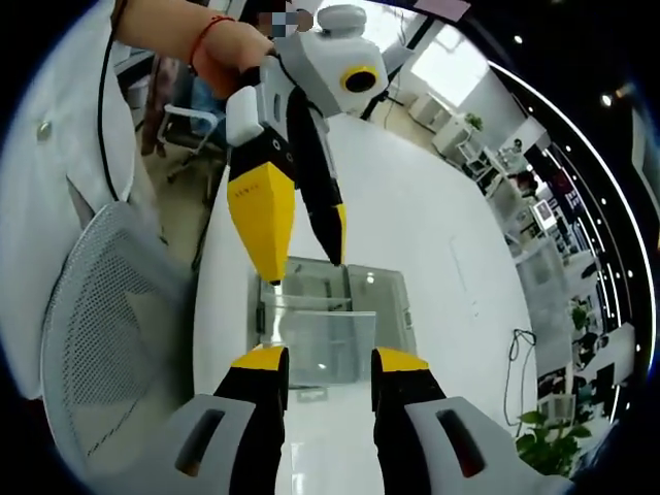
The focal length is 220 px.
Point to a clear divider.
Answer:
(320,345)

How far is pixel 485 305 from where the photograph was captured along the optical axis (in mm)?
493

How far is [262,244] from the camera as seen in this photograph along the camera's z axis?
8.3 centimetres

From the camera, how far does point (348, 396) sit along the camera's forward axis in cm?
25.2

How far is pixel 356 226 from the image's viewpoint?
0.407 meters

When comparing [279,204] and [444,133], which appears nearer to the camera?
[279,204]

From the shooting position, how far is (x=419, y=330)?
13.98 inches

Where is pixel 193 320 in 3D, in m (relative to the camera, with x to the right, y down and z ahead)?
(-0.173, 0.086, 0.226)

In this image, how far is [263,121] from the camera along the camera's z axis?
7.6cm

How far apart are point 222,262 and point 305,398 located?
7.94 inches

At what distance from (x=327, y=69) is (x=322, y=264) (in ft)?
0.745

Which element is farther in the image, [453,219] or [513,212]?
[513,212]

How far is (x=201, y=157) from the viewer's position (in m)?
1.091

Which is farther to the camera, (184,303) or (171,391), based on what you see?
(184,303)

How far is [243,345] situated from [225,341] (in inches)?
0.93

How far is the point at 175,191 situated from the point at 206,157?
0.290 metres

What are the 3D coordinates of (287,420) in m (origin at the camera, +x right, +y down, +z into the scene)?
(-0.054, 0.208, 0.207)

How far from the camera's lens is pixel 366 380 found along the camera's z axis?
9.30 inches
